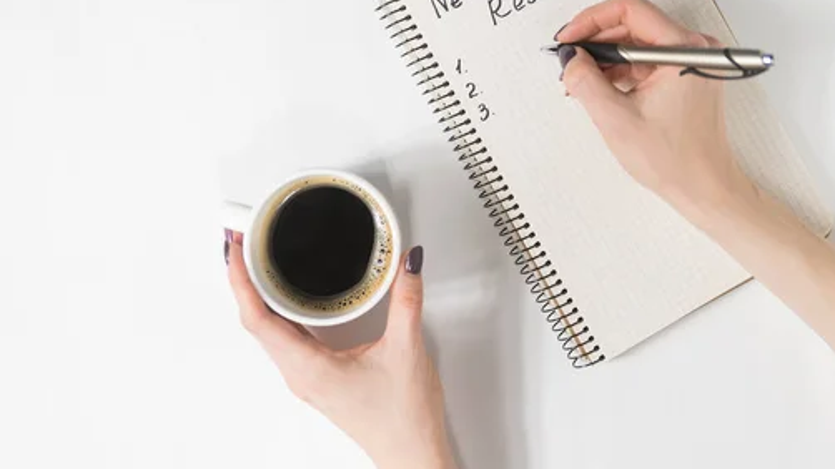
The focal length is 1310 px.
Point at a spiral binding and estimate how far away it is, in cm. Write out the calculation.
Pixel: (489, 188)
Endpoints: (386, 2), (589, 365)
Span in the image = √((589 − 386)² + (365 − 2)²) = 416 px
Physical span ≈ 22.1 cm
Depth = focal length × physical span / span in the image = 1310 × 22.1 / 416 = 69.6 cm
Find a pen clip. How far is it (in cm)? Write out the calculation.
Pixel: (724, 77)
Endpoints: (679, 74), (767, 69)
Span in the image = √((767 − 679)² + (74 − 69)²) = 88 px
Physical span ≈ 3.9 cm
Depth = focal length × physical span / span in the image = 1310 × 3.9 / 88 = 58.1 cm
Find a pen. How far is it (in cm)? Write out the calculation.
Pixel: (679, 57)
Endpoints: (541, 47), (772, 64)
Span in the image = √((772 − 541)² + (64 − 47)²) = 232 px
Physical span ≈ 10.4 cm
Depth = focal length × physical span / span in the image = 1310 × 10.4 / 232 = 58.7 cm
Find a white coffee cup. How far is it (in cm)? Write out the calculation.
Pixel: (286, 291)
Endpoints: (223, 225), (396, 271)
Span in the image = √((396 − 223)² + (271 − 225)²) = 179 px
Physical span ≈ 8.8 cm
Depth = focal length × physical span / span in the image = 1310 × 8.8 / 179 = 64.4 cm
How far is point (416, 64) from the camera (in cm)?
71.0
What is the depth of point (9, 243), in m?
0.720
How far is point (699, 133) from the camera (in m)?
0.645
